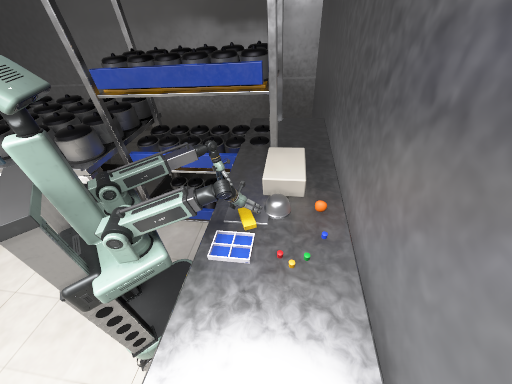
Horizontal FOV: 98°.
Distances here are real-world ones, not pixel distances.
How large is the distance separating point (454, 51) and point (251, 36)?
337.3 centimetres

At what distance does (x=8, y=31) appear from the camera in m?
3.586

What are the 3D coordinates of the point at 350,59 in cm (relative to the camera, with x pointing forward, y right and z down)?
(124.2, 53.0, -74.3)

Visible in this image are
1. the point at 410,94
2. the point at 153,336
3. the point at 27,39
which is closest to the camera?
the point at 410,94

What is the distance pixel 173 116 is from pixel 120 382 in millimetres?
3830

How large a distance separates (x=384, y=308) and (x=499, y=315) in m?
0.408

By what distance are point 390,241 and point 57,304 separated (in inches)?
93.90

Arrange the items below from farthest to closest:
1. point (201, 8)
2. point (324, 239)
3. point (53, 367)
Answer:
point (201, 8) > point (53, 367) > point (324, 239)

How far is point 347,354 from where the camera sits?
0.658 m

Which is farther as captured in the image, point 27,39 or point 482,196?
point 27,39

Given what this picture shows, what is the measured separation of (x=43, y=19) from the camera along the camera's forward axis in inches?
133.88

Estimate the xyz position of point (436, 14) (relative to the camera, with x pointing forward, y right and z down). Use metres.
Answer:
(0.486, 0.396, -0.390)

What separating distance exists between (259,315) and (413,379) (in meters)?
0.429

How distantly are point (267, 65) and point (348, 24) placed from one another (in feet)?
1.748

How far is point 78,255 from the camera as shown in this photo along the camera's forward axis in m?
0.834

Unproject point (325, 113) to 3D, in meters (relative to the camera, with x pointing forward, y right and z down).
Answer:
(2.130, 0.668, -0.755)

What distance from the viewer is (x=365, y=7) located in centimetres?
100.7

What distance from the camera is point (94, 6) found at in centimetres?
319.6

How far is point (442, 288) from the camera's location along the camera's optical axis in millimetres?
429

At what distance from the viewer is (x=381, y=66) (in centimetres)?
78.6

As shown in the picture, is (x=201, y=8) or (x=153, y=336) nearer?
(x=153, y=336)

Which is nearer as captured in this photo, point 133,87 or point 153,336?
point 153,336

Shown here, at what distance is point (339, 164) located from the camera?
55.24 inches
